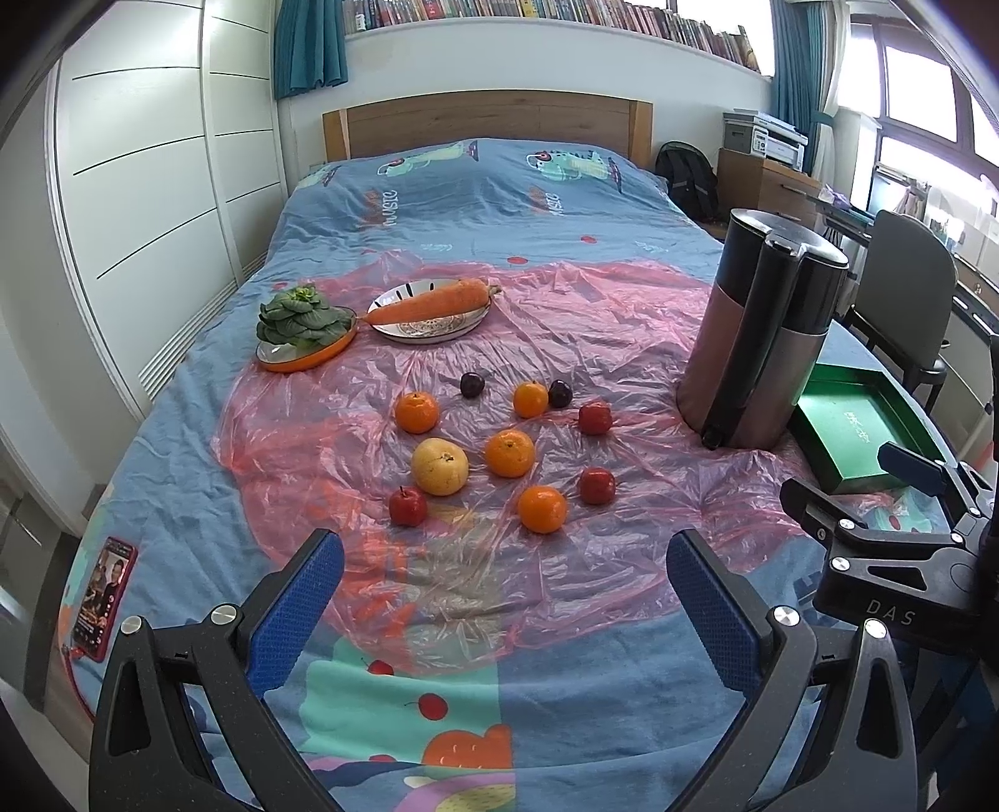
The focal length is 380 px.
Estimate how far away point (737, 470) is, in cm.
33.0
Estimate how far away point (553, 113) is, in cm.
132.6
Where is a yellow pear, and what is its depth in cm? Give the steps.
Pixel: (439, 466)
Edge pixels: (411, 467), (469, 467)
Size in the image = 469 - 411 = 58 px
Actual size ~ 5.1 cm
Depth = focal length * actual size / size in the image = 380 * 5.1 / 58 = 33.4 cm
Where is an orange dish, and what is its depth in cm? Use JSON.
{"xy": [308, 360], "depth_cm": 47.8}
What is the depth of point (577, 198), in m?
1.138
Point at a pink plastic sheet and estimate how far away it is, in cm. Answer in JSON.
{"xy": [562, 349], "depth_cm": 47.3}
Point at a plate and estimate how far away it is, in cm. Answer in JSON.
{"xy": [429, 329], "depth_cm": 54.9}
